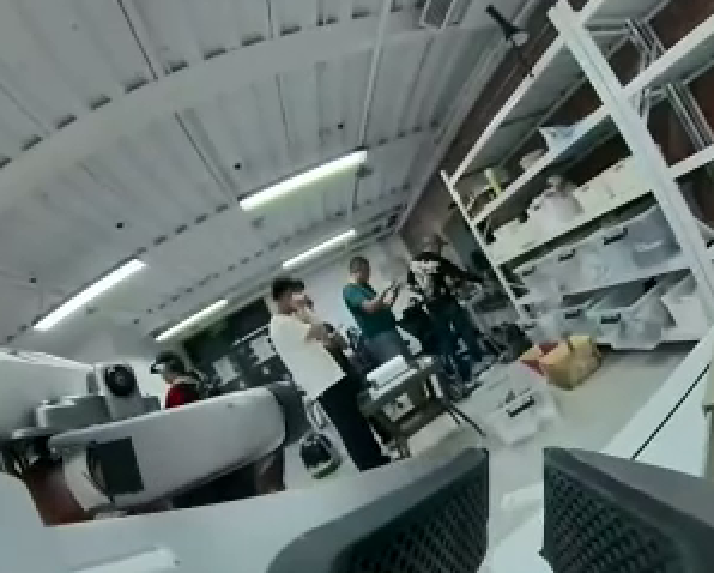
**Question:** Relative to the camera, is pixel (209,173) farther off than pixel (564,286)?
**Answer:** yes

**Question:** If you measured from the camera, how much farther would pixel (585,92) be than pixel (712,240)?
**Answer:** ~0.81 m

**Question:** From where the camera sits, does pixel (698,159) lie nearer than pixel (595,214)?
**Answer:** yes

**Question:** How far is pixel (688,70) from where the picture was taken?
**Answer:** ~1.09 m

